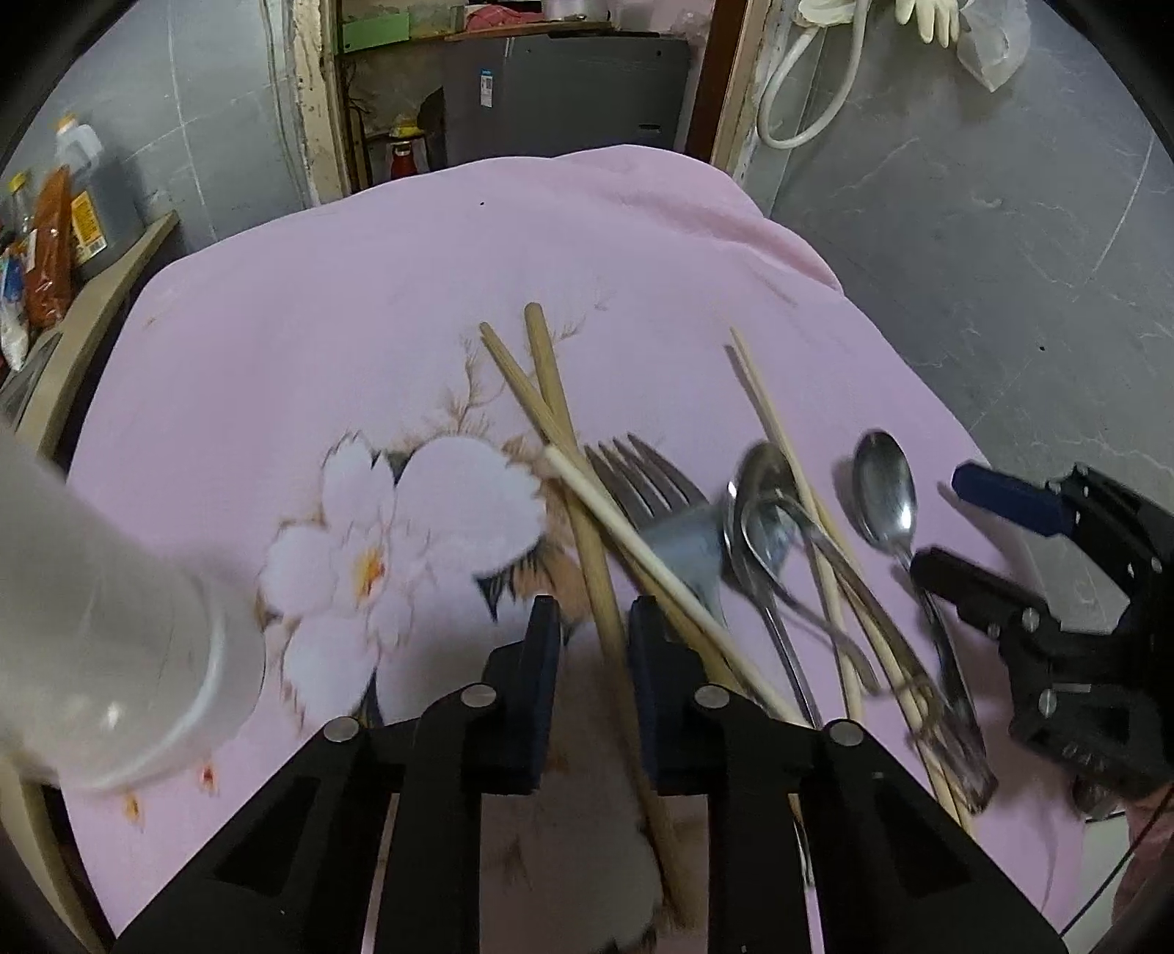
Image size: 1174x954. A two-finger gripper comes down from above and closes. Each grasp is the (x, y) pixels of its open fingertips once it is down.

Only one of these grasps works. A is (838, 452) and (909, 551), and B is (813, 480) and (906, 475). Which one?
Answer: B

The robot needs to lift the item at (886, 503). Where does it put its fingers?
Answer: [[809, 492], [922, 497]]

